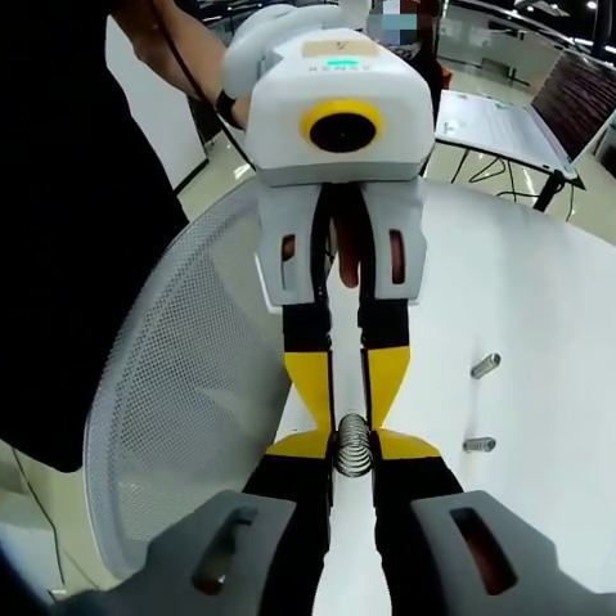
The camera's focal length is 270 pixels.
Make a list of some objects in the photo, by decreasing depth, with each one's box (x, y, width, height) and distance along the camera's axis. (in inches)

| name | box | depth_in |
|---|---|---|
| white desk | [435, 90, 149, 121] | 14.8 |
| metal cylinder | [471, 352, 31, 27] | 10.4 |
| gray mesh basket | [85, 184, 204, 395] | 9.9 |
| metal cylinder | [463, 437, 33, 16] | 8.7 |

